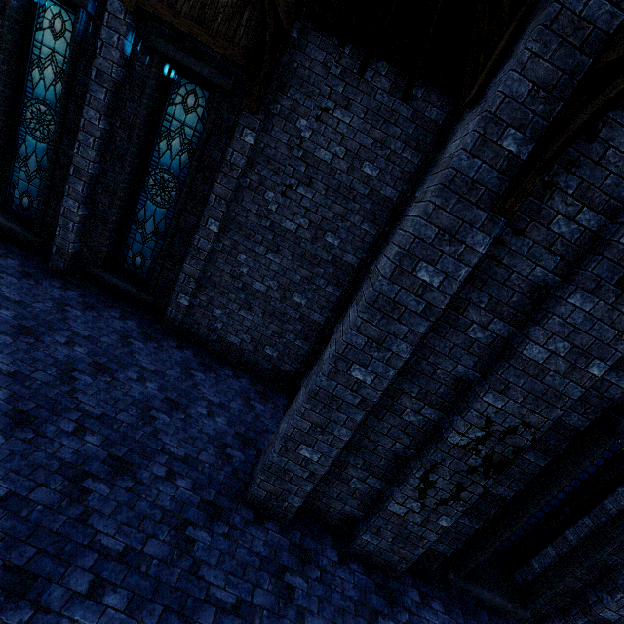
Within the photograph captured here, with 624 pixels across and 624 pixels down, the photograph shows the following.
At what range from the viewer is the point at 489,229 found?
132 inches

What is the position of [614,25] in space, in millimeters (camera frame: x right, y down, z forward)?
(2649, -2504, 2730)

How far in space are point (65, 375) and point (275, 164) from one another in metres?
5.49

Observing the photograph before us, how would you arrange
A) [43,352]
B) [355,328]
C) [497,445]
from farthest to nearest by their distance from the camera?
[43,352] > [497,445] > [355,328]

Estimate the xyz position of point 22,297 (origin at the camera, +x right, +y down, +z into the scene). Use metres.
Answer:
(-5.94, -0.29, 6.41)

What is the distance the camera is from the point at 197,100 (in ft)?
21.6

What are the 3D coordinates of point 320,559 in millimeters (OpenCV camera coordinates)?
(127, 3775, 4766)

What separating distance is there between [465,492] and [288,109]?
722 centimetres

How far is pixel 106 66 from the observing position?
6.10 meters

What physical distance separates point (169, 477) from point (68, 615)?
1730 mm

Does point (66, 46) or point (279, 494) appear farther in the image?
point (66, 46)

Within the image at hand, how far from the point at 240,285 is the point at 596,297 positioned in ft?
20.3

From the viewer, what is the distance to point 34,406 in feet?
15.3

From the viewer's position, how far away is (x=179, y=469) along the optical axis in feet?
16.1

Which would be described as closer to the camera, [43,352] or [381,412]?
[381,412]

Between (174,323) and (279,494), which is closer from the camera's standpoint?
(279,494)

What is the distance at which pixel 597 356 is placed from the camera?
3650mm

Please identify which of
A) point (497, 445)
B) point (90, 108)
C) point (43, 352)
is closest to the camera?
point (497, 445)

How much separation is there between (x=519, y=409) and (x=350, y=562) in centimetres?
354

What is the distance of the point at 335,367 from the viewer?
404cm

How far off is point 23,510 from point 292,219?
19.8 feet

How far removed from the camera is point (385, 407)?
448cm

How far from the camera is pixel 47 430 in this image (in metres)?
4.45
